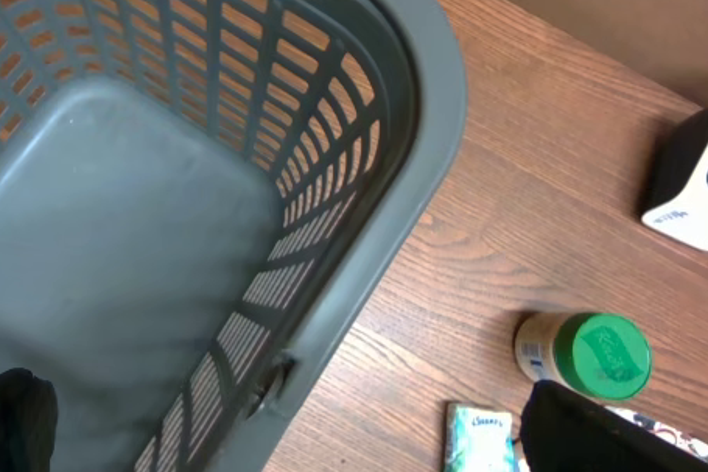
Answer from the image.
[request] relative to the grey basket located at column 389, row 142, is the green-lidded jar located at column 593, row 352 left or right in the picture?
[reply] Right
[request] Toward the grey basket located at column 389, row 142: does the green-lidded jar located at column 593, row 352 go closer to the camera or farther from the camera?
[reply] Closer
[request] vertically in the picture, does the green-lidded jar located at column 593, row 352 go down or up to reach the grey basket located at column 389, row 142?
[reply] Up
